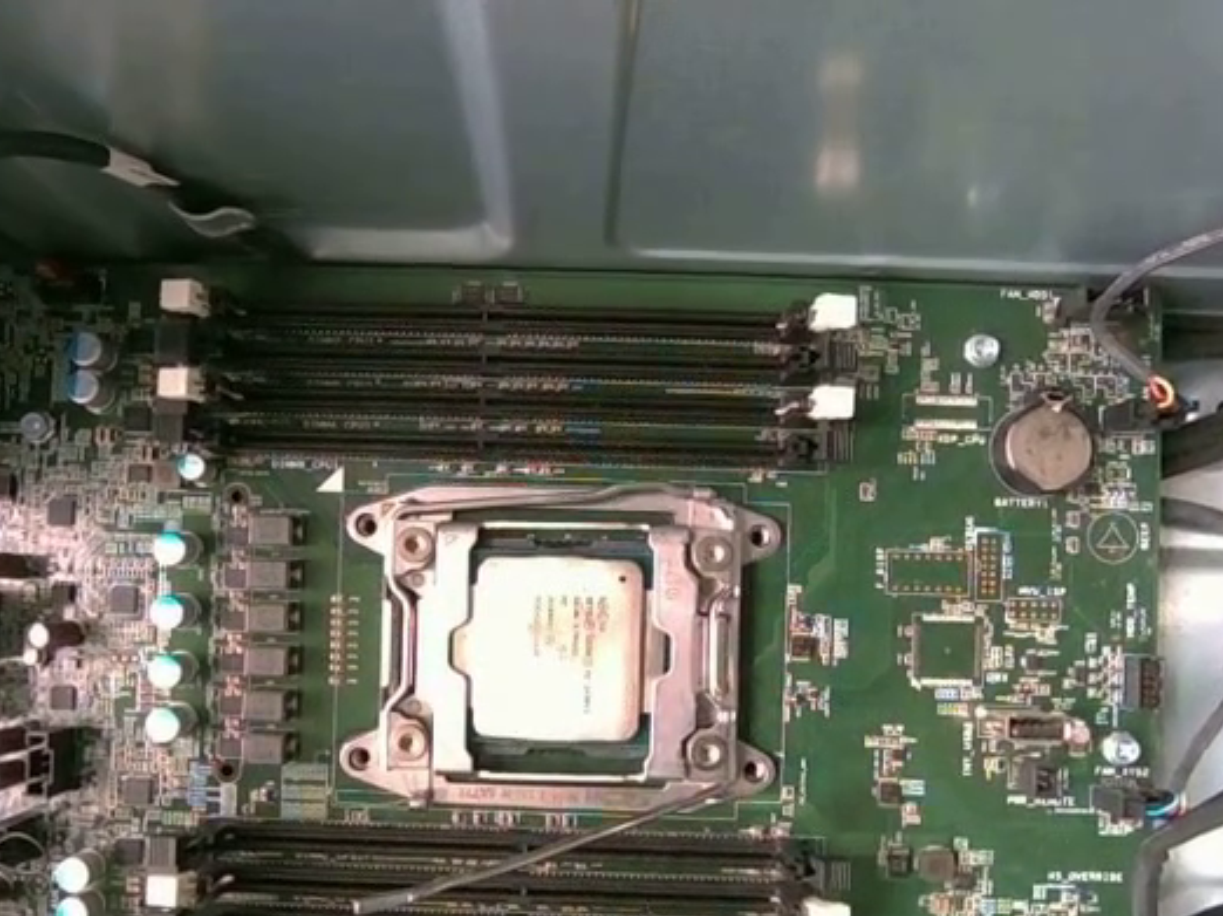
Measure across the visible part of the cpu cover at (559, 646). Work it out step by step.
Actual span ≈ 8.3 cm
Edge pixels: (383, 643), (739, 650)
Apparent span = √((739 − 383)² + (650 − 643)²) = 356 px
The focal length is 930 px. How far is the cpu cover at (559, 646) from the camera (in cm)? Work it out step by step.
Distance from the camera = focal length × actual span ÷ apparent span = 930 × 8.3 ÷ 356 = 21.7 cm
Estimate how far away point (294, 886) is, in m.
0.22
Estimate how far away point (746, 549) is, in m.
0.22
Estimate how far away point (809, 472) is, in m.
0.22
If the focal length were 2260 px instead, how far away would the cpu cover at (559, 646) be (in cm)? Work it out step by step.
Distance from the camera = focal length × actual span ÷ apparent span = 2260 × 8.3 ÷ 356 = 52.7 cm
